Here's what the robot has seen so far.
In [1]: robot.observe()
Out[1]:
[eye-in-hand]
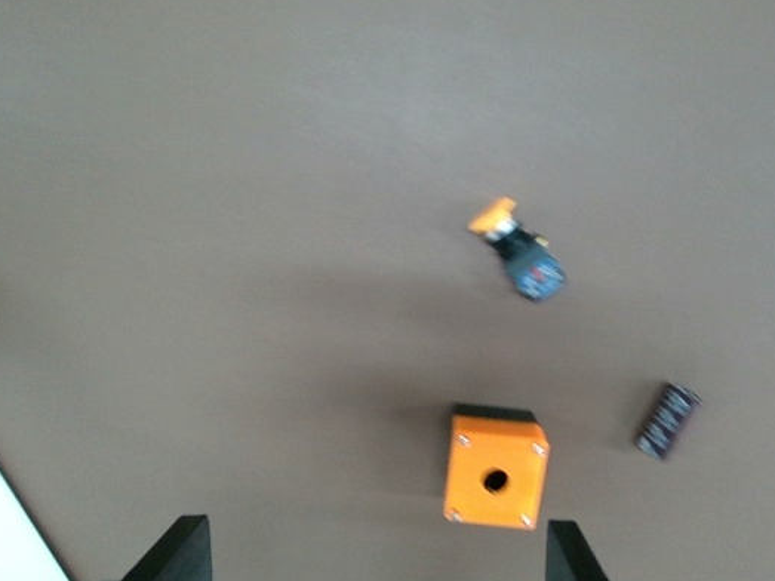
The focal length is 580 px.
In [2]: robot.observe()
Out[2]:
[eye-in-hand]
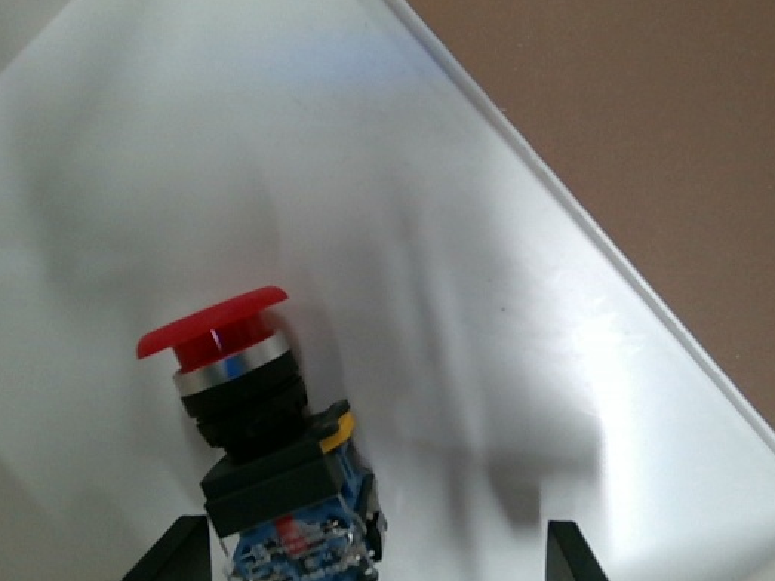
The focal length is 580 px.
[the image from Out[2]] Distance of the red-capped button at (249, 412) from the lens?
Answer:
About 5.5 in from the camera.
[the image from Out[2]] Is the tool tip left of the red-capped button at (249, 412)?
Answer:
No
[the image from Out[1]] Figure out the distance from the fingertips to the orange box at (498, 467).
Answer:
It's 11.8 in.
